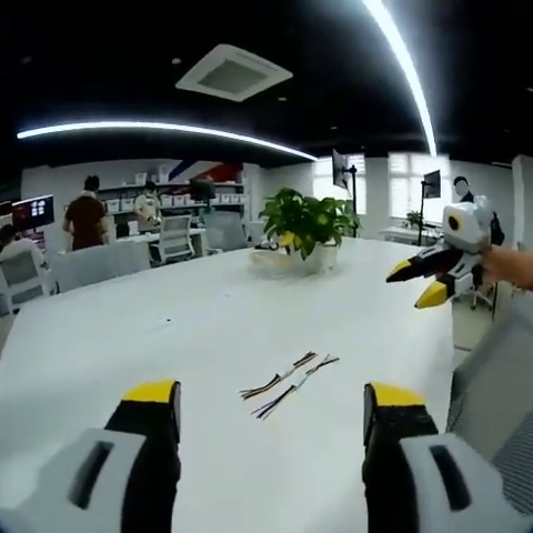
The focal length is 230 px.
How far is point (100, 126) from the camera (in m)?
2.42
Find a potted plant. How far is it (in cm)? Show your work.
Pixel: (309, 227)
Endpoints: (267, 199), (341, 240)
Apparent span = sqrt((341 - 267)^2 + (240 - 199)^2) = 85 px
Physical span ≈ 32.7 cm
Distance = focal length * physical span / apparent span = 230 * 32.7 / 85 = 88.5 cm
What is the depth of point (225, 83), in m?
2.02
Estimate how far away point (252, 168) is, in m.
6.71
